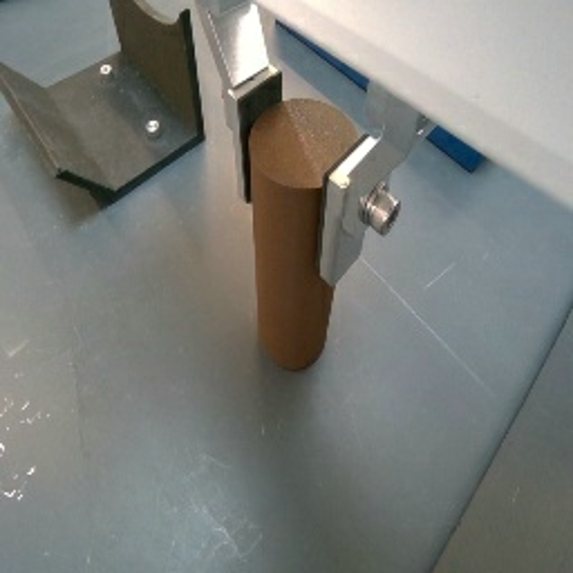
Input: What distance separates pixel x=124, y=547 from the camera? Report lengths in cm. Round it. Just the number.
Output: 16
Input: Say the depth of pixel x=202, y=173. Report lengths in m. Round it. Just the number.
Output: 0.26
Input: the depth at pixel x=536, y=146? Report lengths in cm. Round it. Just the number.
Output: 6
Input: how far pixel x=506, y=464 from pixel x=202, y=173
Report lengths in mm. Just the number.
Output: 231
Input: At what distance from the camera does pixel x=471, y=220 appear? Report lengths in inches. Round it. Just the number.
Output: 10
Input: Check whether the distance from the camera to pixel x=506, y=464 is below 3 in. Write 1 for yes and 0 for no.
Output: 0
